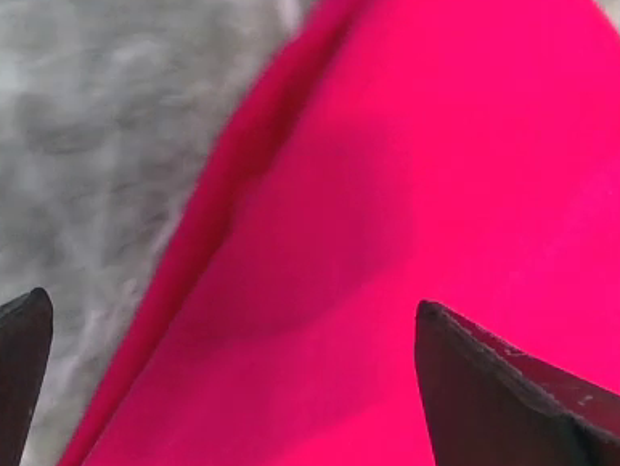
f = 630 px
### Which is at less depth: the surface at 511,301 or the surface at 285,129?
The surface at 285,129.

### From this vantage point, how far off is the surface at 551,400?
9.0 centimetres.

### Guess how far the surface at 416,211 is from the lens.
22.5 centimetres.

